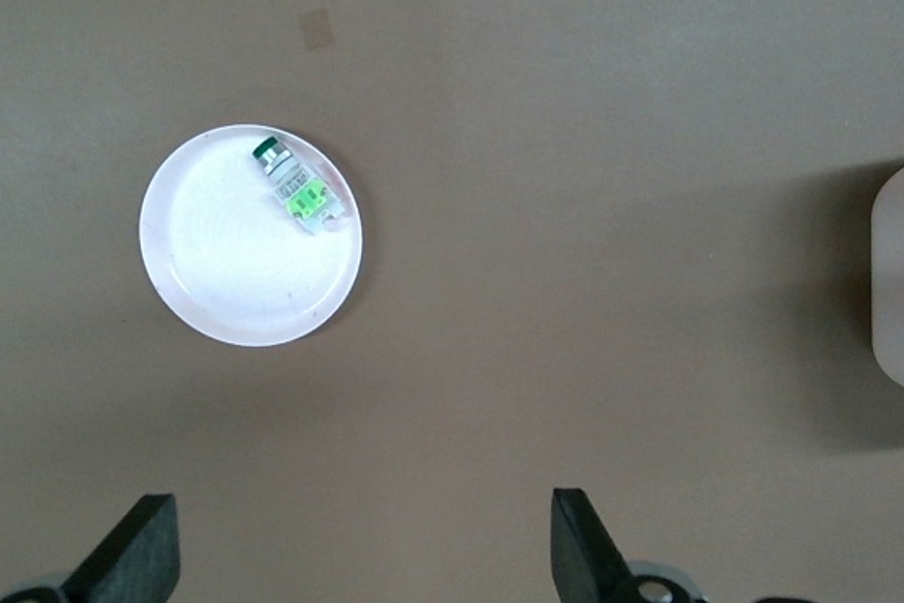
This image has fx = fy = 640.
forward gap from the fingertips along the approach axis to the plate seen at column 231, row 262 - 0.384 m.
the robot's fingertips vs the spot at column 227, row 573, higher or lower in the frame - Higher.
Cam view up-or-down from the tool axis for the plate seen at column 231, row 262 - Up.
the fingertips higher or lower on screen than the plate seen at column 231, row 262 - Lower.
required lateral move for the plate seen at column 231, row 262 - Left.
